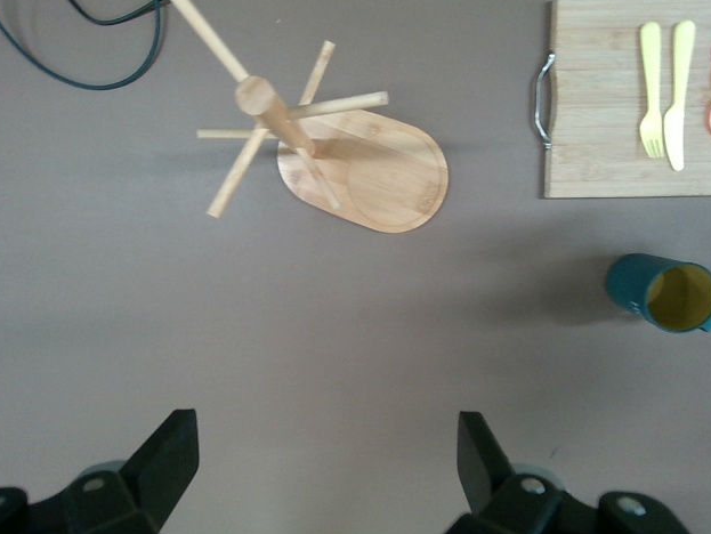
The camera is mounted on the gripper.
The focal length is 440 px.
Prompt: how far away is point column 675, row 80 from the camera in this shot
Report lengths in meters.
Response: ~0.538 meters

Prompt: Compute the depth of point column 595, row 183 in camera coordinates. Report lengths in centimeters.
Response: ~55.8 centimeters

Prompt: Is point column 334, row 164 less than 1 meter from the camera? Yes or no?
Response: yes

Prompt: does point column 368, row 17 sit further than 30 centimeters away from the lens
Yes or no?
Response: yes

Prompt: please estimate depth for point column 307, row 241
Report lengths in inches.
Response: ~23.0 inches

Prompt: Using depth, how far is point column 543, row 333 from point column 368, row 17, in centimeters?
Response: ~47.0 centimeters

